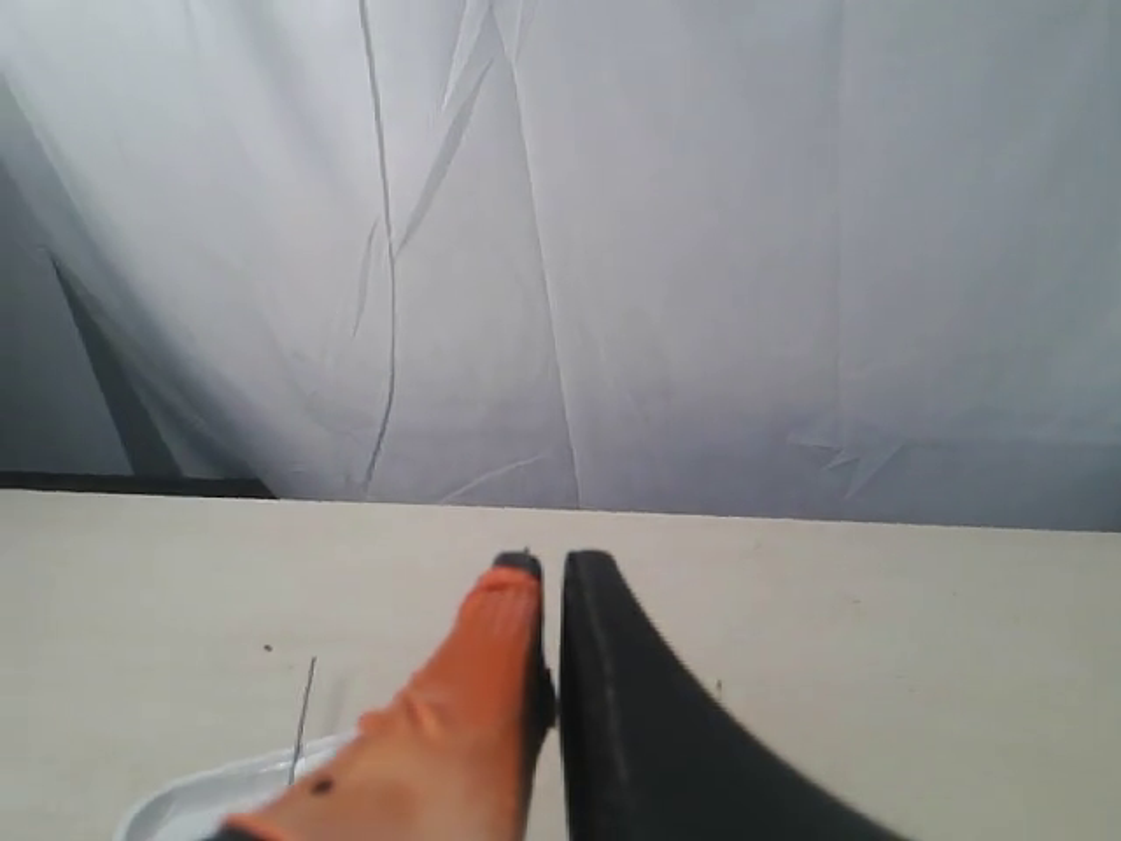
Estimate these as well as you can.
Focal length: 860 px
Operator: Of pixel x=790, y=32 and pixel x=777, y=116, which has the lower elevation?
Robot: Pixel x=777, y=116.
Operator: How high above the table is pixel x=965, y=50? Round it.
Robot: Roughly 0.33 m.
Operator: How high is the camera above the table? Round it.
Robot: Roughly 0.40 m.
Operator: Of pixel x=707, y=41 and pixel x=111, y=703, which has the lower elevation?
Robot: Pixel x=111, y=703.
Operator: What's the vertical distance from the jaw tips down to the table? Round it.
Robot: Roughly 0.32 m.
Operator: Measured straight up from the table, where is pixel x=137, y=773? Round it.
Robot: Roughly 0.00 m.
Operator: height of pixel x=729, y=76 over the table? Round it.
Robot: Roughly 0.32 m.
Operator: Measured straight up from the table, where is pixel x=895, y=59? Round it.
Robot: Roughly 0.32 m.
